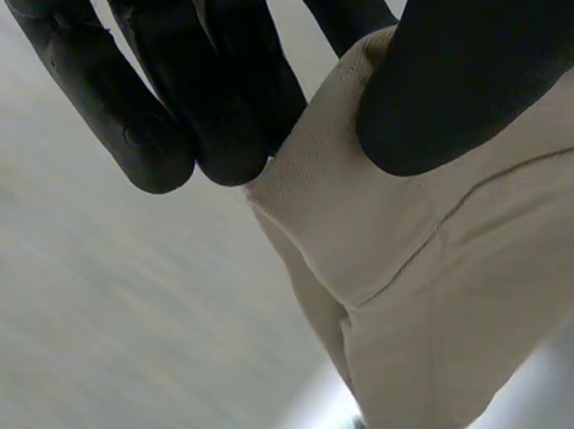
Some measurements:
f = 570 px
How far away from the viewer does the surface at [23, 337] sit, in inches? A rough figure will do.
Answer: 23
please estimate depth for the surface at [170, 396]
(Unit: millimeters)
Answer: 614
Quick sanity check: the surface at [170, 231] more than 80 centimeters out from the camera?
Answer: no
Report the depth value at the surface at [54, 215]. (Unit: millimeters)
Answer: 579
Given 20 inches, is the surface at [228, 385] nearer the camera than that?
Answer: no
